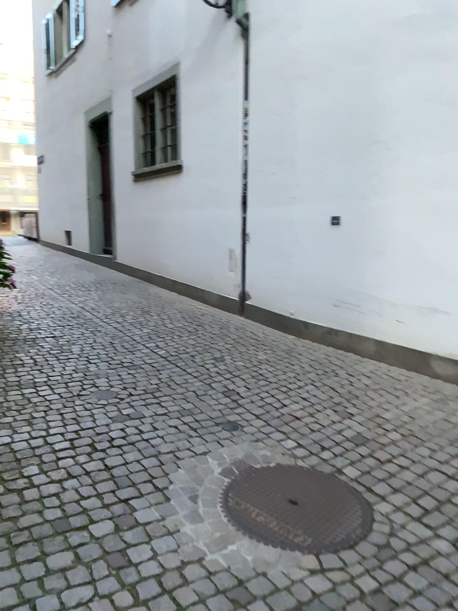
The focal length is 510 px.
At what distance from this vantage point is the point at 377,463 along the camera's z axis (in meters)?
2.86

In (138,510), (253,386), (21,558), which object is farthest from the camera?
(253,386)

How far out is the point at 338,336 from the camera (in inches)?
189

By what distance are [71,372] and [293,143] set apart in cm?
299

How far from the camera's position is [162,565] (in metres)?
1.97

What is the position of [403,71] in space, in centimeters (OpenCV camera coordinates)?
(140, -181, 404)

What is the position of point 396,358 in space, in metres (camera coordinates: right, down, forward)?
(1.43, 0.50, 4.30)

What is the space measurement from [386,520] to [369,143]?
313 centimetres

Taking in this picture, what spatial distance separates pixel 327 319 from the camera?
4.90 metres

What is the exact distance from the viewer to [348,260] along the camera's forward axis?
464 centimetres

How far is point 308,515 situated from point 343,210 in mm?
2985

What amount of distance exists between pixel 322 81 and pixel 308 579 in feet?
13.5

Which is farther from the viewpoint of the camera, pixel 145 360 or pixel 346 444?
pixel 145 360

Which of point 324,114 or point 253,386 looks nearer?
point 253,386

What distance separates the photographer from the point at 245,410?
11.5ft

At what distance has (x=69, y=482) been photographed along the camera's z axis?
98.4 inches

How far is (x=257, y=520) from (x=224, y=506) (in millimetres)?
180

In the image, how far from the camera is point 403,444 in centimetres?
304

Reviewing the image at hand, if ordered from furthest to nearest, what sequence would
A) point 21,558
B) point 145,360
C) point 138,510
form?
point 145,360
point 138,510
point 21,558

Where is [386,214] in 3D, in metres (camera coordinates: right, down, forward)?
(1.34, -0.71, 4.27)

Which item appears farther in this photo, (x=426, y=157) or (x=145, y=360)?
(x=145, y=360)

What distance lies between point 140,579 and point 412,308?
3.07m

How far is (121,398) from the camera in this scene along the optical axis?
141 inches
